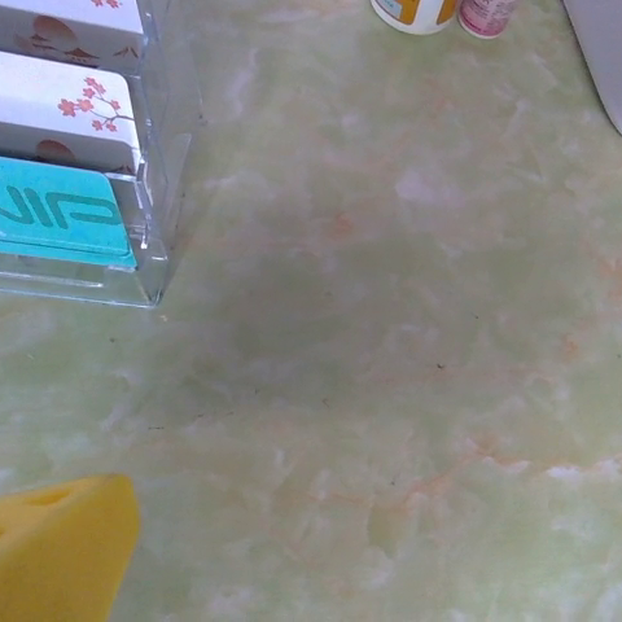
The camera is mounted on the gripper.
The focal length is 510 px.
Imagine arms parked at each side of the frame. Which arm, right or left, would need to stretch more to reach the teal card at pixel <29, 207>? right
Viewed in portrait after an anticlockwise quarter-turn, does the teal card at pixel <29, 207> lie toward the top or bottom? bottom
